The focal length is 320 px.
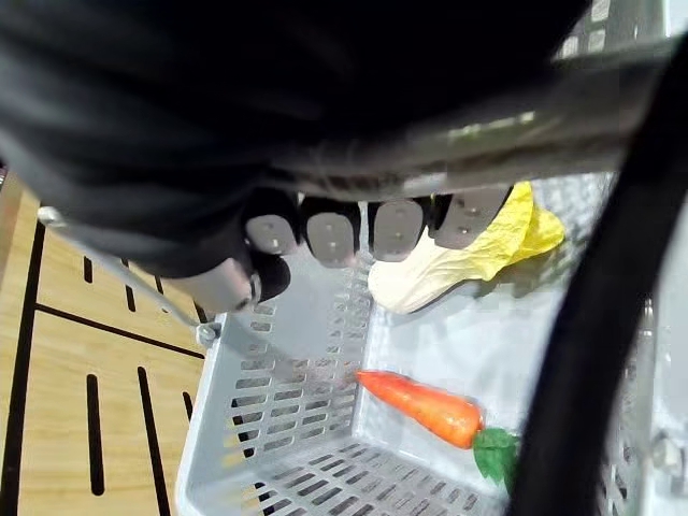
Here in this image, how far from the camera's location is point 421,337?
1.106 ft

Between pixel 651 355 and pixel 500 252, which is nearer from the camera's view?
pixel 651 355

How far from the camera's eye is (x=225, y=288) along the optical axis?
91 millimetres

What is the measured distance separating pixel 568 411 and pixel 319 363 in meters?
0.273

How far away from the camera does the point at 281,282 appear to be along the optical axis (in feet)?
0.369

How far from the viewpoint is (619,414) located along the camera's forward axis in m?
0.127

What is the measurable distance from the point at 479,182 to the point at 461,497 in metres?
0.284

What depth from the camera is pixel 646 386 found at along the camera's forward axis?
0.366ft

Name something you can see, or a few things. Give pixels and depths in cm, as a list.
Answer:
- cabbage (462, 263): 28.1 cm
- basket (291, 409): 29.2 cm
- handle (516, 133): 5.3 cm
- carrot (425, 406): 29.4 cm

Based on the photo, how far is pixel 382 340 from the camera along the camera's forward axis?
36.2 cm

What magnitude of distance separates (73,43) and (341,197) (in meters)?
0.050

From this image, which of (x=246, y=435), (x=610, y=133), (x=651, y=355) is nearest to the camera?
(x=610, y=133)

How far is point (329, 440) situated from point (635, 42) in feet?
1.181

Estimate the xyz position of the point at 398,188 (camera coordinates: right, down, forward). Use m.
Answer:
(0.013, -0.017, 0.068)

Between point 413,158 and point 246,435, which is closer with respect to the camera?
point 413,158

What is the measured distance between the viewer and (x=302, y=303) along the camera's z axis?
294mm

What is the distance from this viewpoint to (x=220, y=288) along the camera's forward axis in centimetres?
9.0

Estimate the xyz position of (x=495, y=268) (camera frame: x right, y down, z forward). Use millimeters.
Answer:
(131, -2, 267)
